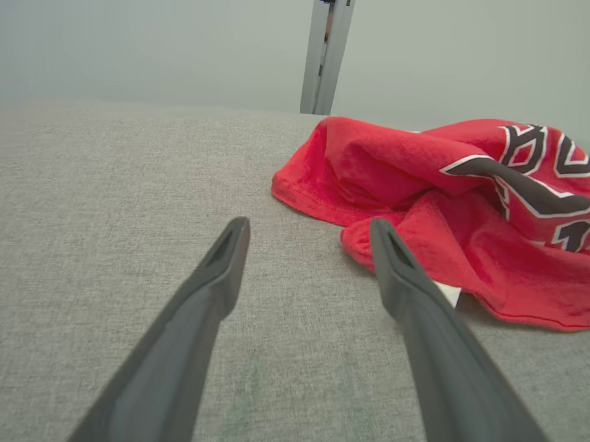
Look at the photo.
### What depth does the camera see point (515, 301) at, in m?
0.179 metres

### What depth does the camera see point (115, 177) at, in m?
0.231 metres

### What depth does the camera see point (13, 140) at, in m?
0.257 metres

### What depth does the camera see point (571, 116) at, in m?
0.812 metres

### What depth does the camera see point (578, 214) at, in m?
0.155 metres

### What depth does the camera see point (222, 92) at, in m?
0.620 metres

